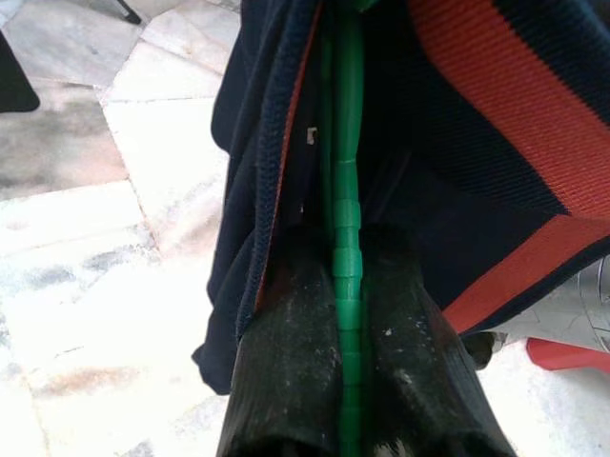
From the camera's viewpoint, the closer of the spot at (131,225) and the spot at (83,366) is the spot at (83,366).
In camera coordinates, the spot at (103,260) has a depth of 0.735 m.
The spot at (84,112) sits deeper in the scene than the spot at (342,190), by 0.798 m.
The spot at (96,45) lies at roughly 0.963 m from the camera.
Looking through the camera, the spot at (182,183) is about 0.837 m away.
The 3D distance between the spot at (131,225) and the spot at (182,183) comes to 0.141 m.
